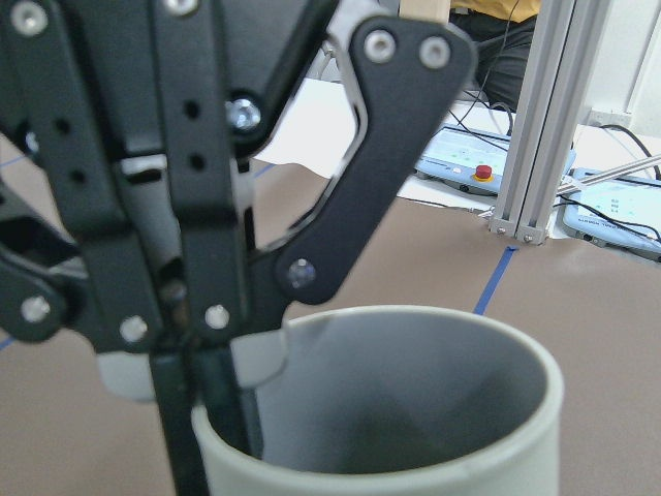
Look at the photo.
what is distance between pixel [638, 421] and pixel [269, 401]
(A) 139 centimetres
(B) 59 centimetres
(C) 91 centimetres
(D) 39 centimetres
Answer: D
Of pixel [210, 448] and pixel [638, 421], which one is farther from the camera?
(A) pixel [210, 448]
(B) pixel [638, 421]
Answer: B
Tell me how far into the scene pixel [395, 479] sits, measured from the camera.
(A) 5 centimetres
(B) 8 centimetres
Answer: B
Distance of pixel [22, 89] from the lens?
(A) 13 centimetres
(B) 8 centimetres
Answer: B
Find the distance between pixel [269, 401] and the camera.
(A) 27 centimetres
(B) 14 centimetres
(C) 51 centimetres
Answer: B
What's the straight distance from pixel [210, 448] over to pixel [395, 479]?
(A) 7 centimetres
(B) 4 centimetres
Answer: B
